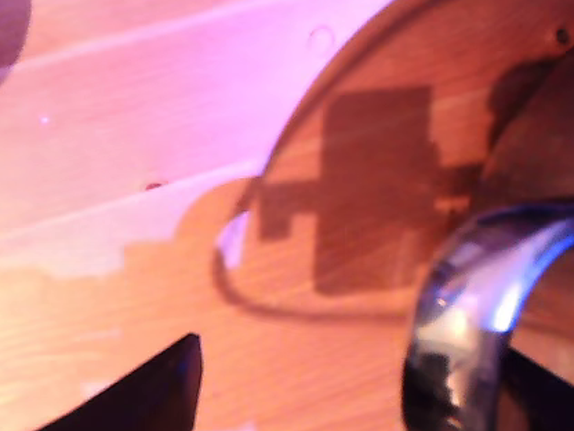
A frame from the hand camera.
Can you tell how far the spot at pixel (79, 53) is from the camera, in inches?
7 inches
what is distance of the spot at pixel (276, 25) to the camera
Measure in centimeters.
19 centimeters
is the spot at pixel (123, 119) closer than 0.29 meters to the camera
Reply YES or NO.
YES
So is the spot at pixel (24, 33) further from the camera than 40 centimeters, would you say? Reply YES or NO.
NO
